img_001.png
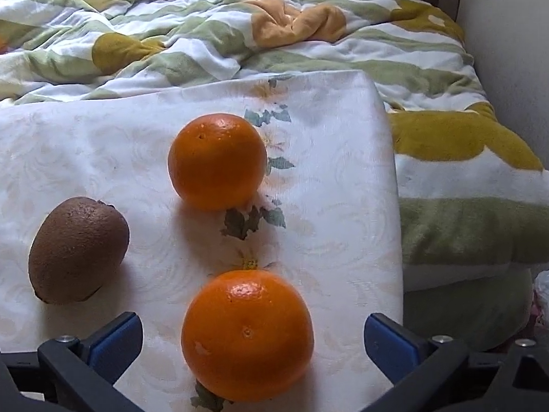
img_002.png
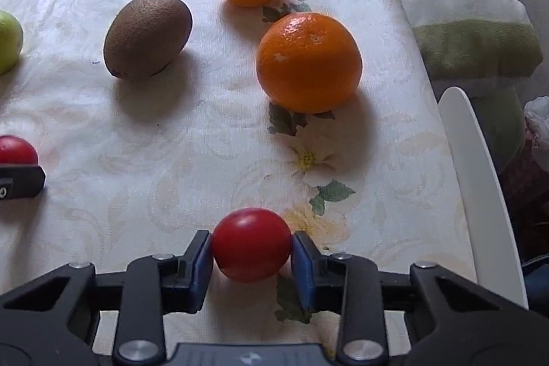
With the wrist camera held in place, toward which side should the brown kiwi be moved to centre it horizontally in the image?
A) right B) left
A)
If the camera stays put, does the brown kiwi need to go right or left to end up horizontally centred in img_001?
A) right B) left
A)
